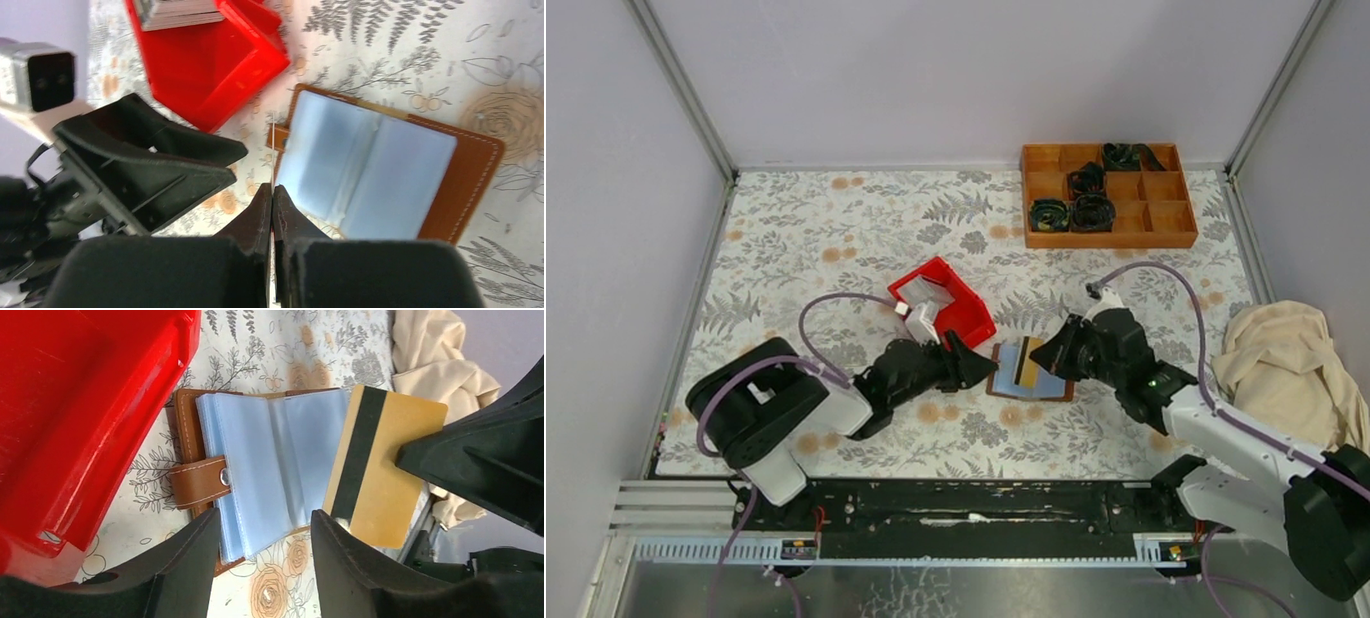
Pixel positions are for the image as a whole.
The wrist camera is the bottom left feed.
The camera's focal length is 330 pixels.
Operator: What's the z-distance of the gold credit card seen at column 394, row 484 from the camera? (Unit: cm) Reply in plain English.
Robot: It's about 17.7 centimeters away.
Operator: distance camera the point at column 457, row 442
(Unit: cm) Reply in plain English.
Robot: The point at column 457, row 442 sits about 16.9 centimeters away.
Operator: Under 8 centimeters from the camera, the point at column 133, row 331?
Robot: no
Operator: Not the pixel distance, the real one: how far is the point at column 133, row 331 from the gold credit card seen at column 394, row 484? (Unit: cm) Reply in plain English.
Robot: Somewhere around 14.6 centimeters.
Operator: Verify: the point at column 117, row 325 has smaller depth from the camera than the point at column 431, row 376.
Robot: yes
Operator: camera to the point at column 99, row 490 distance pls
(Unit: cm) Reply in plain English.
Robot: Close to 10.9 centimeters.
